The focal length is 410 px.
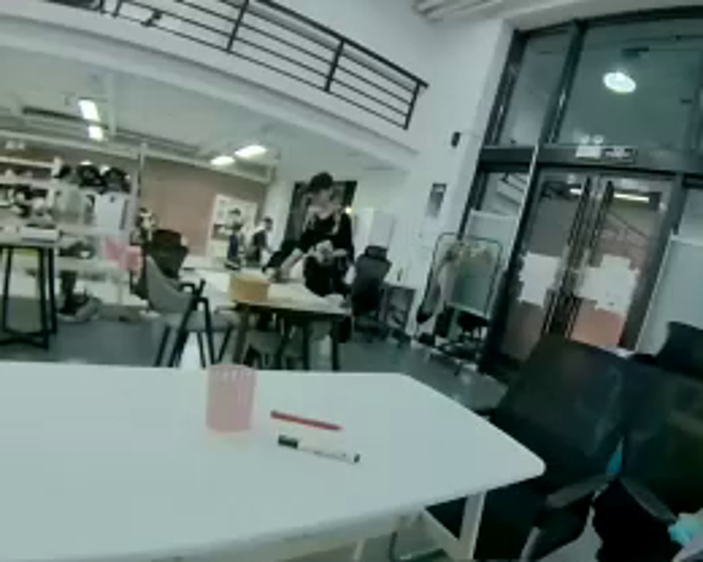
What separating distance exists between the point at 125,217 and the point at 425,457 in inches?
193.12

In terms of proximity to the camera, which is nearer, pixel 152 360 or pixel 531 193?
pixel 152 360

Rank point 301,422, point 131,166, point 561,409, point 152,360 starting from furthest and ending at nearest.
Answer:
point 131,166
point 152,360
point 561,409
point 301,422

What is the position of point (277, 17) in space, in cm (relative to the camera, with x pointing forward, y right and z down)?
(478.3, -100.8, -312.7)

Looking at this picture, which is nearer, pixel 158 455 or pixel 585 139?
pixel 158 455

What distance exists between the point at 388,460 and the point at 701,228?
3.736 m

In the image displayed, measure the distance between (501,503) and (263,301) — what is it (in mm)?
1597

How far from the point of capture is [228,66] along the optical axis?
14.866 feet

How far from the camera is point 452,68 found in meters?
5.443

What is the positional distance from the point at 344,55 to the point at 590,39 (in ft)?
9.904

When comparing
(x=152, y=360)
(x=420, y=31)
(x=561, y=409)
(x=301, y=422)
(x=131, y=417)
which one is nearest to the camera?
(x=131, y=417)

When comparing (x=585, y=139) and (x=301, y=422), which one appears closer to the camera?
(x=301, y=422)

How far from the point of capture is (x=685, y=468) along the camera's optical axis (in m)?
1.015

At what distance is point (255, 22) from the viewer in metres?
4.721

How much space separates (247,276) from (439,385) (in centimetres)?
233.1

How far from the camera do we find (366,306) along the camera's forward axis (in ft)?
16.368

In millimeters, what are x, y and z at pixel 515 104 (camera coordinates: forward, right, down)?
(4927, 1968, -2370)

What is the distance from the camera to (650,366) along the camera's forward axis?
110.9 cm

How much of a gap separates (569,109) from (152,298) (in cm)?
450.1

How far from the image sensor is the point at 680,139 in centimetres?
304.9

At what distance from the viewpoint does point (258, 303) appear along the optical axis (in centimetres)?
216.2

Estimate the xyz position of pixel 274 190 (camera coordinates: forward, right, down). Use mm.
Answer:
(6530, -1187, -1381)

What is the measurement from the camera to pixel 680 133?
120.26 inches
